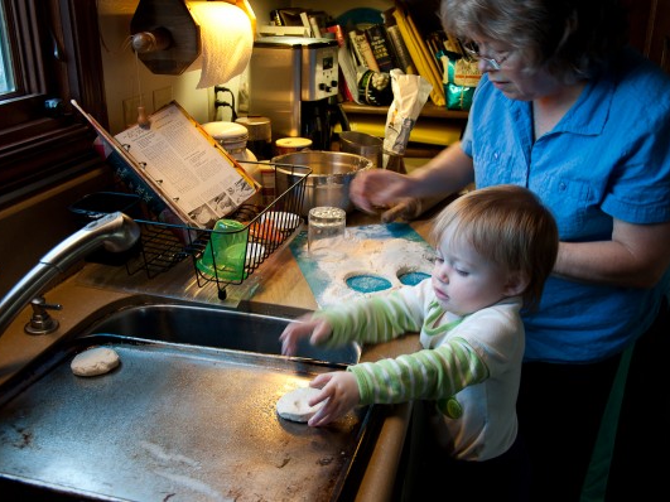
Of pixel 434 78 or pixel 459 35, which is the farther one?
pixel 434 78

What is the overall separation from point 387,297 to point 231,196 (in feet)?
1.48

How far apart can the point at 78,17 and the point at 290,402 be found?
2.61ft

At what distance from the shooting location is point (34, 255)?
44.3 inches

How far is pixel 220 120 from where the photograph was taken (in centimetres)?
184

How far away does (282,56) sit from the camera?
1.82 meters

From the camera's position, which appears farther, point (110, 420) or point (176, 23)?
point (176, 23)

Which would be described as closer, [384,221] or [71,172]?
[71,172]

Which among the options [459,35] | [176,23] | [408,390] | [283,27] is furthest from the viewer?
[283,27]

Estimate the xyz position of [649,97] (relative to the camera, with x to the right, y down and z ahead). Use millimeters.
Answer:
(464, -226, 977)

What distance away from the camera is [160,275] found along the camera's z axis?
1229 millimetres

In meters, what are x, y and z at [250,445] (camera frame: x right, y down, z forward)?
(-0.11, 0.25, 0.83)

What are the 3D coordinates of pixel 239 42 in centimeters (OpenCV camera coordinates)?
(-22, -48, 150)

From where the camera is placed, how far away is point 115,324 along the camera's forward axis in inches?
44.2

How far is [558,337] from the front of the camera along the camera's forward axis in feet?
3.80

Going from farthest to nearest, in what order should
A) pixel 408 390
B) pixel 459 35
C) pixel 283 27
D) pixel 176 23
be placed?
1. pixel 283 27
2. pixel 176 23
3. pixel 459 35
4. pixel 408 390

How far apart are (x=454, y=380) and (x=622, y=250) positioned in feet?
1.16

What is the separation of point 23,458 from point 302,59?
52.6 inches

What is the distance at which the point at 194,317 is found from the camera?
3.82ft

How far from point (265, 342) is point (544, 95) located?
62cm

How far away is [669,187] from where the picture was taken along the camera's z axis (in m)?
0.98

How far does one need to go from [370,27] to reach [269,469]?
6.33 ft

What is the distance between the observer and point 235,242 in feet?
4.06
